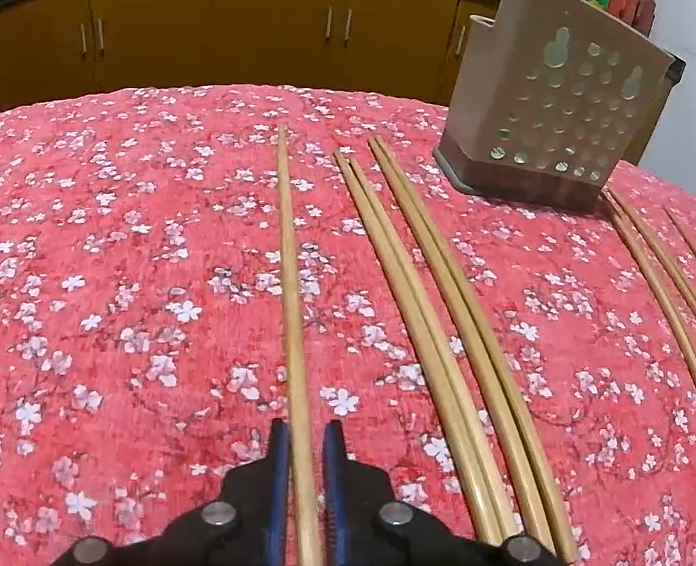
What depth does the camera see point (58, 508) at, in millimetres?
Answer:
91 millimetres
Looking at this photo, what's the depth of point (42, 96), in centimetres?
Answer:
103.3 centimetres
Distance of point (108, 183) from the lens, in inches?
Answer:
8.2 inches
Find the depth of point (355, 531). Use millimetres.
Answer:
71 millimetres
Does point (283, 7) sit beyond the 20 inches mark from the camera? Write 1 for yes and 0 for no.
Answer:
1
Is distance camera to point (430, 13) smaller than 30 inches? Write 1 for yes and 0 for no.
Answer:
0
